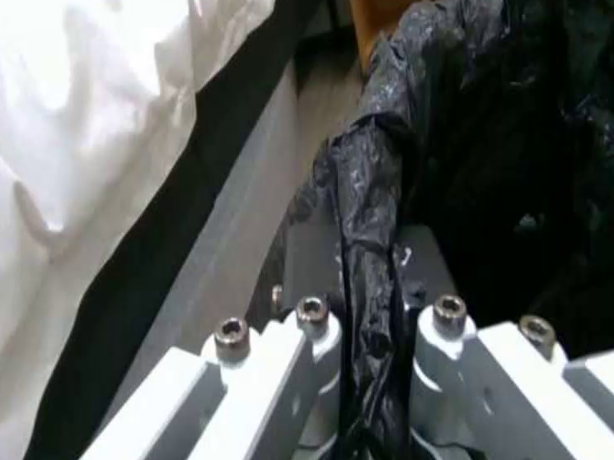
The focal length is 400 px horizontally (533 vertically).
<question>Tell me the distance from the camera to pixel (335, 341). Give it in meters. Roughly is fine. Answer in JSON.</question>
<answer>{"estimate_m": 0.10}</answer>
<question>Report the depth difference of pixel (233, 237) with respect to pixel (347, 267). Give it in meters. Roughly is fine. Answer in JSON.</question>
<answer>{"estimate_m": 0.42}</answer>
<question>Pixel (160, 301) — depth? Give it in meters. Roughly is fine. Answer in JSON.</question>
<answer>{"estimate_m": 0.42}</answer>
